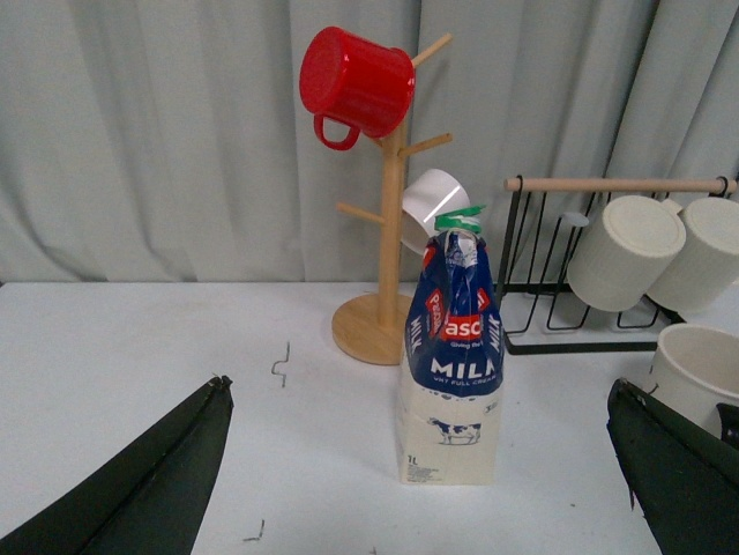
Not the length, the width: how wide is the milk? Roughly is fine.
75 mm

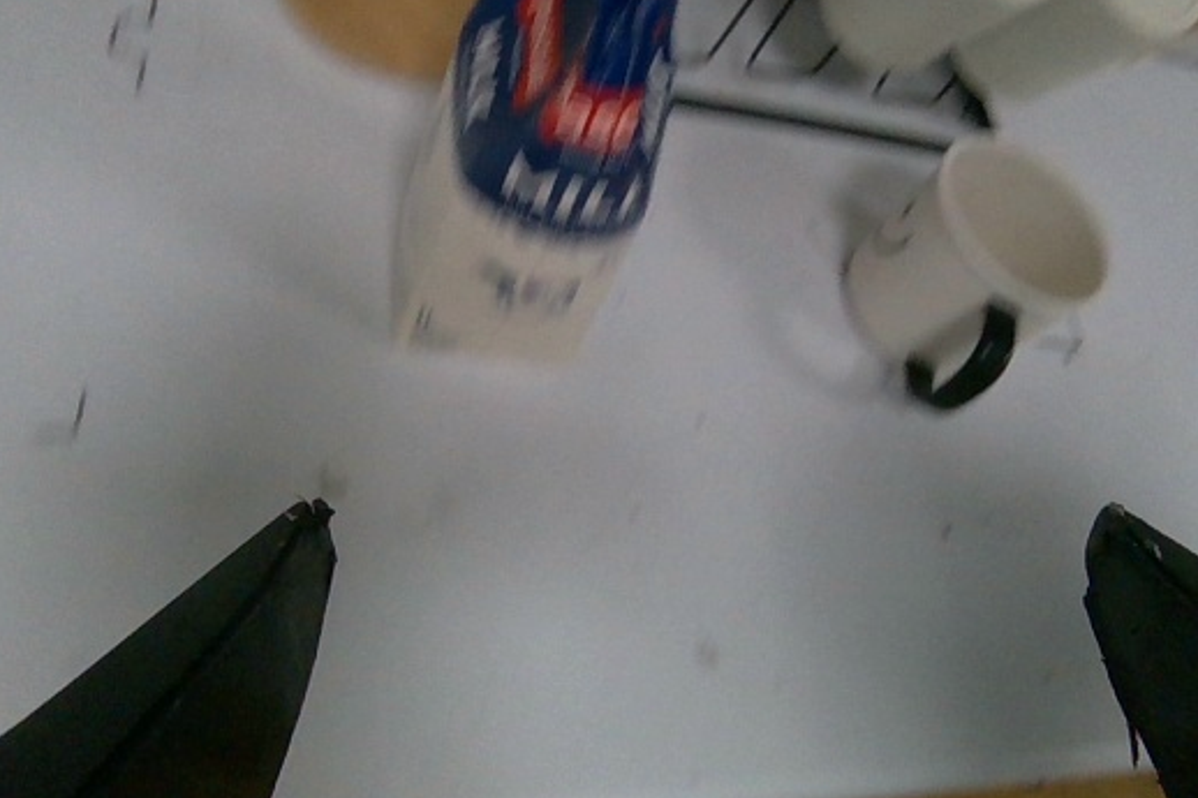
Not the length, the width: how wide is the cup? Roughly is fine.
78 mm

